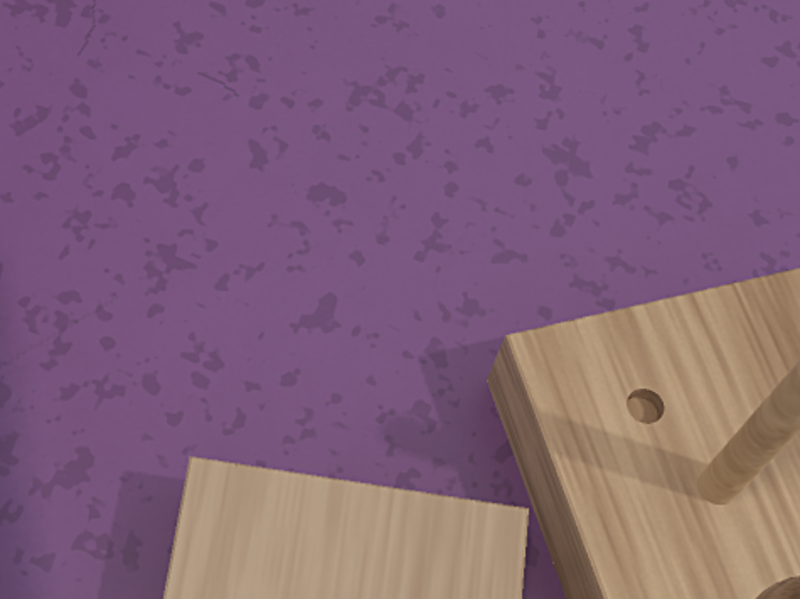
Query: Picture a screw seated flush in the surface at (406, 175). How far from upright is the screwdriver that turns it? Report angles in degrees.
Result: 0
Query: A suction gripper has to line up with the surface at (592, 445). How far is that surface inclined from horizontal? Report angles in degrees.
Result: 0
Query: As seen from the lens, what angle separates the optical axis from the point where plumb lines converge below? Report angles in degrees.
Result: 29
